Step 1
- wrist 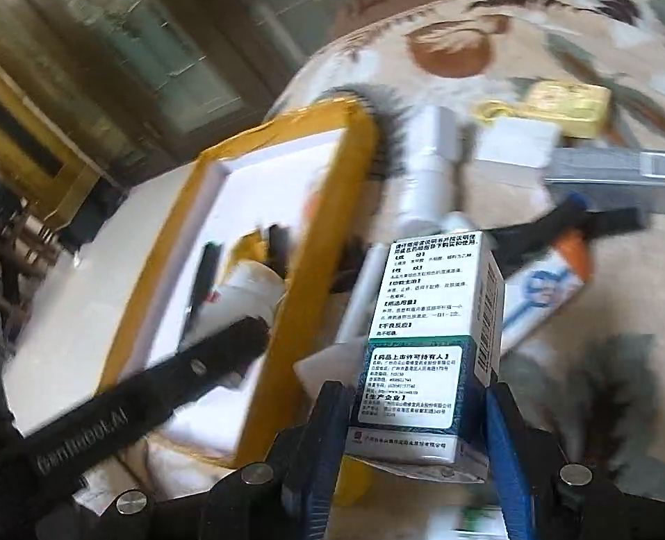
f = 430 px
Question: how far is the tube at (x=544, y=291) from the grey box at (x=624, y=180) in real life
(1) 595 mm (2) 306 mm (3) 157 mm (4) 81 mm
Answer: (4) 81 mm

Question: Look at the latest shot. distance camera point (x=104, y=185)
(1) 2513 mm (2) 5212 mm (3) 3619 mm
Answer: (1) 2513 mm

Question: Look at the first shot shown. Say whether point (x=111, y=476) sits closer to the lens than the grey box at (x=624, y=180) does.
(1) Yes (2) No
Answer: (2) No

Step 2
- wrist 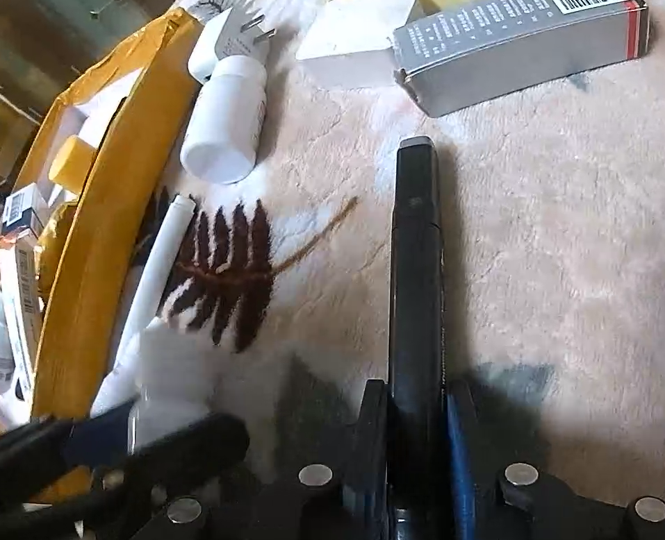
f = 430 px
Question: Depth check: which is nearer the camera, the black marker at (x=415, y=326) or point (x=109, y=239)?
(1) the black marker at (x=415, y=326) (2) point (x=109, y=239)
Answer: (1) the black marker at (x=415, y=326)

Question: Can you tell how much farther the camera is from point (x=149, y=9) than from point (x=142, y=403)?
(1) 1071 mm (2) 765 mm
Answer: (1) 1071 mm

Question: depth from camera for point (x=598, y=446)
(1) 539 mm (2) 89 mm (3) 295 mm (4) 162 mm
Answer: (2) 89 mm

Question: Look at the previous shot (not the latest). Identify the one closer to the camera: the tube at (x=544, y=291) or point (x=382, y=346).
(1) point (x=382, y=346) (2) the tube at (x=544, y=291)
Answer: (1) point (x=382, y=346)

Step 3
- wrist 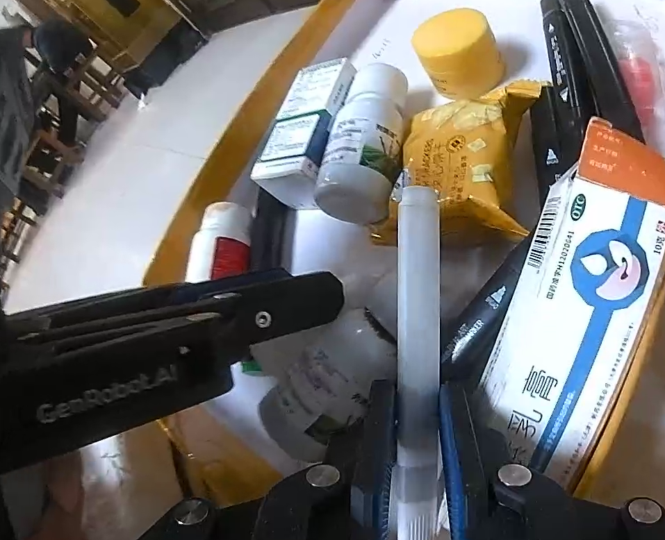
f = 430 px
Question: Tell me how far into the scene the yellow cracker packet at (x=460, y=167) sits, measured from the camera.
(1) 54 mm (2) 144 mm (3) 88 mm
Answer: (2) 144 mm

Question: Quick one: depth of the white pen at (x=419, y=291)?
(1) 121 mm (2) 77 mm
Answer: (1) 121 mm

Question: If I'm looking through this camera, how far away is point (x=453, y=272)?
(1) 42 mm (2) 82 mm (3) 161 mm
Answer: (3) 161 mm

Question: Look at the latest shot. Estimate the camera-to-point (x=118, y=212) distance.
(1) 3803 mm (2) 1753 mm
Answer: (2) 1753 mm

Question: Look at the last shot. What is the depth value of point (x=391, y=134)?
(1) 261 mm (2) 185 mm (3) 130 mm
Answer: (2) 185 mm

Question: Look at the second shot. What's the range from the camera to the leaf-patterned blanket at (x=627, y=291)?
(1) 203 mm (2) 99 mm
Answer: (2) 99 mm

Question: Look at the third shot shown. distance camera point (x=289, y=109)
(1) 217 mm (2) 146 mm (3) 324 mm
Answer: (1) 217 mm

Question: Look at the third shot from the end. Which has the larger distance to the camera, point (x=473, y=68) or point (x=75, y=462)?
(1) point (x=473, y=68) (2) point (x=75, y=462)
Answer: (1) point (x=473, y=68)

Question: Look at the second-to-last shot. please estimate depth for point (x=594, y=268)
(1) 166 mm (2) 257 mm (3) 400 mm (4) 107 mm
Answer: (4) 107 mm

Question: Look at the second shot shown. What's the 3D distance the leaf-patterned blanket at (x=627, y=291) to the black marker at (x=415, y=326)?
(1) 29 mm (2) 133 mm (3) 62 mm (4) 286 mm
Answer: (3) 62 mm

